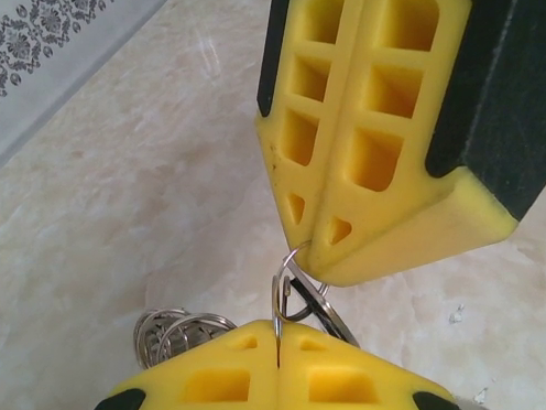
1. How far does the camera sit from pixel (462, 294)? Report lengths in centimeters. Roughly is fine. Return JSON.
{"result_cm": 30}
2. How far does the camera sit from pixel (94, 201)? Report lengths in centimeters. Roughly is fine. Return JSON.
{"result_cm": 43}
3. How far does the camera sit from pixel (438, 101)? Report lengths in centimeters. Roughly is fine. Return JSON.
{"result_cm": 6}
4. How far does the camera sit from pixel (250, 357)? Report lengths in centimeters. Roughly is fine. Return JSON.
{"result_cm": 8}
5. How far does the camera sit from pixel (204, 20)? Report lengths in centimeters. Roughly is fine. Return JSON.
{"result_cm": 62}
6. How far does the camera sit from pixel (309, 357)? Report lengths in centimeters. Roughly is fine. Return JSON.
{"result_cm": 8}
